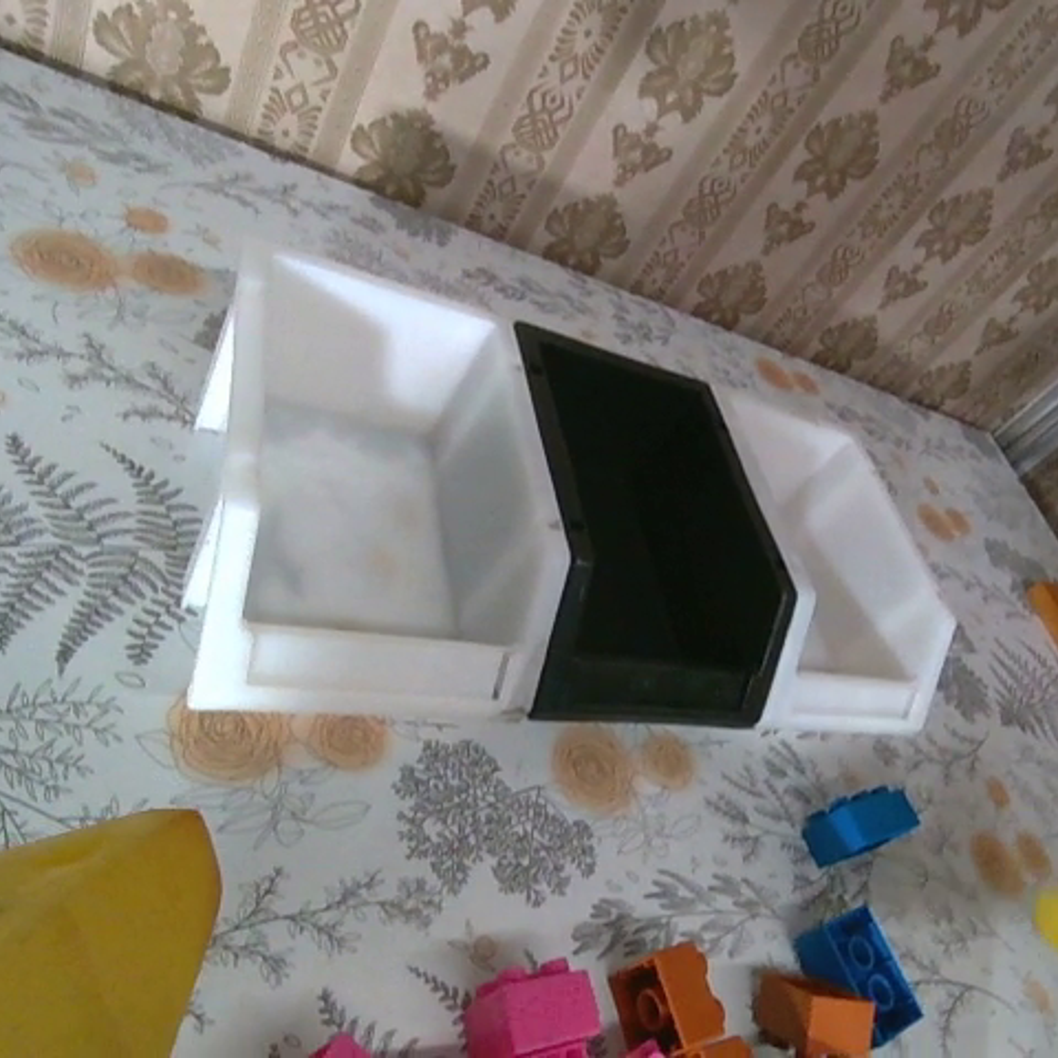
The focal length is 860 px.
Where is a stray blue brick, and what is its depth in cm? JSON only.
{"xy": [865, 821], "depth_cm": 39.4}
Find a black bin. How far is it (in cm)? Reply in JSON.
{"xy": [677, 589], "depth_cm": 44.6}
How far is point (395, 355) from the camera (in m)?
0.40
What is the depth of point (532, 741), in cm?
36.2
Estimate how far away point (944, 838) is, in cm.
46.9
